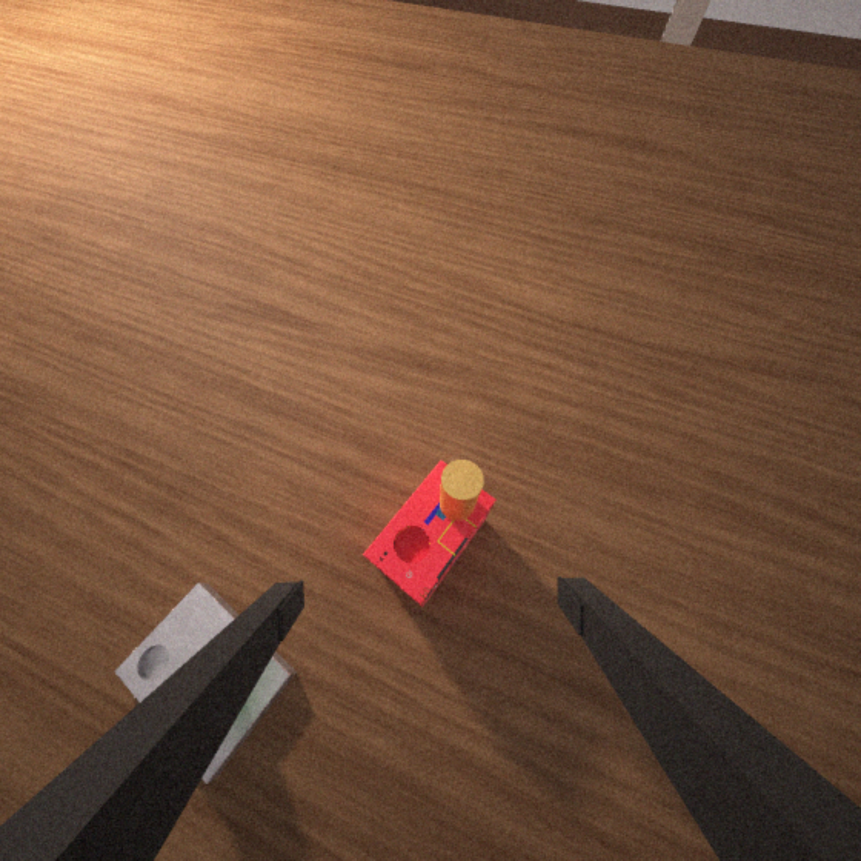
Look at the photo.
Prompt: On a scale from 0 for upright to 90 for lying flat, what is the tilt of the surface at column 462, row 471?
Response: 90°

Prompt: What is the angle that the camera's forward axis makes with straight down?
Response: 27°

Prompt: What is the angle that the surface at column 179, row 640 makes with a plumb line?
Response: 90°

